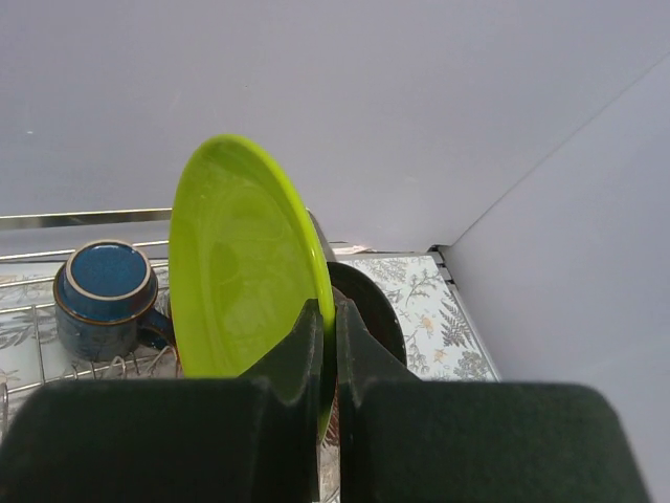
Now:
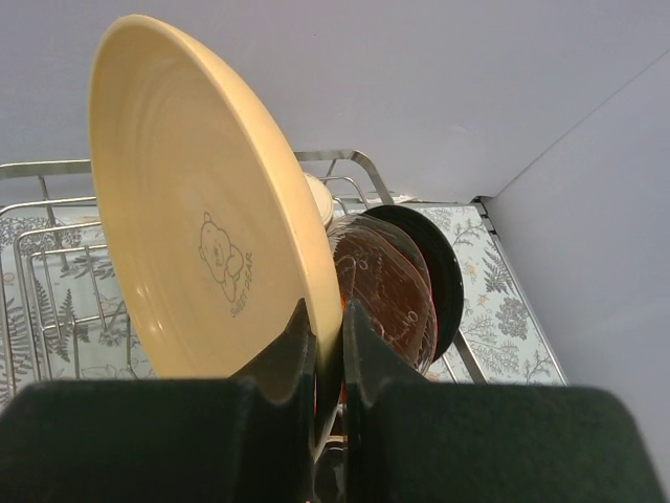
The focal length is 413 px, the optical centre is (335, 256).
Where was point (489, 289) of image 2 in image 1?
[446, 343]
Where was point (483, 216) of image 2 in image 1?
[440, 265]
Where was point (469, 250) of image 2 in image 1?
[425, 302]
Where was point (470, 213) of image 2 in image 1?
[426, 263]
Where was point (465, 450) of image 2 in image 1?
on the gripper
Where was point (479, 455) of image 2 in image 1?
on the gripper
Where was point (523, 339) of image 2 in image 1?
hidden
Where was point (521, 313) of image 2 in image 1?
[481, 368]
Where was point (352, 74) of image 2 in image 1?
[287, 126]
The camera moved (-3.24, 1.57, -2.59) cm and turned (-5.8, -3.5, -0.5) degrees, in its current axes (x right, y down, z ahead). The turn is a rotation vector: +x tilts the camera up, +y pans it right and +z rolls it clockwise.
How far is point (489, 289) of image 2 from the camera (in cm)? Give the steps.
Same point in image 1: (446, 343)
Lens distortion: small
Without the rotation = (446, 343) rotated by (5.8, 3.5, 0.5) degrees = (471, 302)
Disparity in x = 471 - 489 = -18 px
Pixels from centre = 471 - 335 = 136 px
Depth = (focal length · move right - pixels from centre · move ahead) / disparity = (413 · (-3.24) - 136 · (-2.59)) / (-18) = (-1338.12 - (-352.24)) / (-18) = -985.88 / (-18) = 54.8 cm
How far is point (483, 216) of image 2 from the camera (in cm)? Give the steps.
Same point in image 1: (440, 265)
Lens distortion: small
Without the rotation = (440, 265) rotated by (5.8, 3.5, 0.5) degrees = (468, 224)
Disparity in x = 468 - 483 = -15 px
Pixels from centre = 468 - 335 = 133 px
Depth = (focal length · move right - pixels from centre · move ahead) / disparity = (413 · (-3.24) - 133 · (-2.59)) / (-15) = (-1338.12 - (-344.47)) / (-15) = -993.65 / (-15) = 66.2 cm
